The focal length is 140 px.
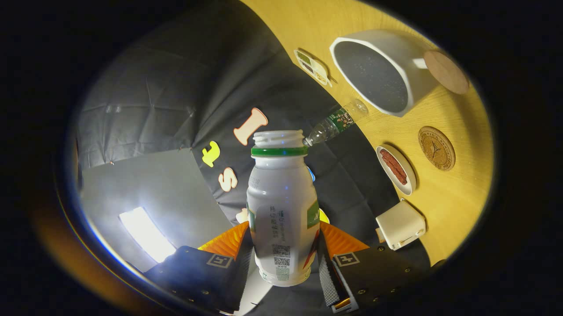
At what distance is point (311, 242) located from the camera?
0.311 feet

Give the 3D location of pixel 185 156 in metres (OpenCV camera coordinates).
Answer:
(-1.036, -0.080, 1.231)

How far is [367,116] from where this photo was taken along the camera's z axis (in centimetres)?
34.3

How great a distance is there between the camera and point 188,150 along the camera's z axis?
1267 millimetres

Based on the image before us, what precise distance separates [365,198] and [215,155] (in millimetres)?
1113

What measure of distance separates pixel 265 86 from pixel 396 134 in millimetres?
813

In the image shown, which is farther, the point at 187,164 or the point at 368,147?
the point at 187,164

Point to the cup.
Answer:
[382, 72]

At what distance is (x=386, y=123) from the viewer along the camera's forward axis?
0.256m

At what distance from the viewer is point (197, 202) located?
1.200 meters

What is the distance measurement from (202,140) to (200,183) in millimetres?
514

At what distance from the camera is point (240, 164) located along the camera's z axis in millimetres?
996

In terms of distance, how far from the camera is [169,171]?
3.483 feet

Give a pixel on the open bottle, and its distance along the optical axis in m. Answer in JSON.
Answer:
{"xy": [281, 206], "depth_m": 0.083}

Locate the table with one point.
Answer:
[457, 197]

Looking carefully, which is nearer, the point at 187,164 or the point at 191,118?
the point at 191,118

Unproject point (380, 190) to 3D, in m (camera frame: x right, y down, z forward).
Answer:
(0.502, 0.162, 0.634)

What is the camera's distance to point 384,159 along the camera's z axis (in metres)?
0.361

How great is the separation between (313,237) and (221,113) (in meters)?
1.073

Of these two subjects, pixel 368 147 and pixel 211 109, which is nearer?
pixel 368 147
